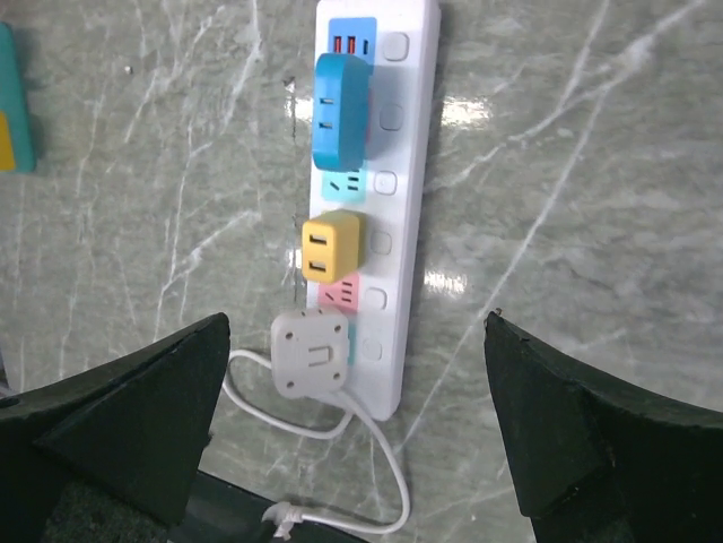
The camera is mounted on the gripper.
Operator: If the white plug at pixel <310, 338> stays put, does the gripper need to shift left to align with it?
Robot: Yes.
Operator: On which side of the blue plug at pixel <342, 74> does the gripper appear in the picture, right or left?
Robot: Right.
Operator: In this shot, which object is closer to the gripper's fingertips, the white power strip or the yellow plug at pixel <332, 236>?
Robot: The yellow plug.
